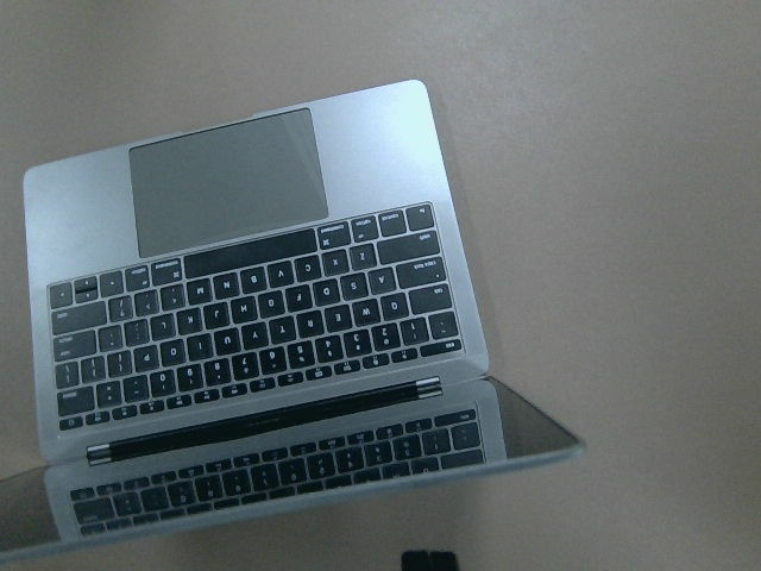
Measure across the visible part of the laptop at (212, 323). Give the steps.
True size ≈ 30.2 cm
Endpoints: (35, 360), (467, 271)
Apparent size = √((467 - 35)² + (360 - 271)²) = 441 px
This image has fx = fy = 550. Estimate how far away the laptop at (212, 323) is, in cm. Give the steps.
Distance = focal length × true size / apparent size = 550 × 30.2 / 441 = 37.7 cm
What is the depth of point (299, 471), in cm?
27.6
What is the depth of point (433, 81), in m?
0.40
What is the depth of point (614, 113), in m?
0.38
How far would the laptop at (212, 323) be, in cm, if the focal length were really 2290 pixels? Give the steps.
Distance = focal length × true size / apparent size = 2290 × 30.2 / 441 = 156.8 cm
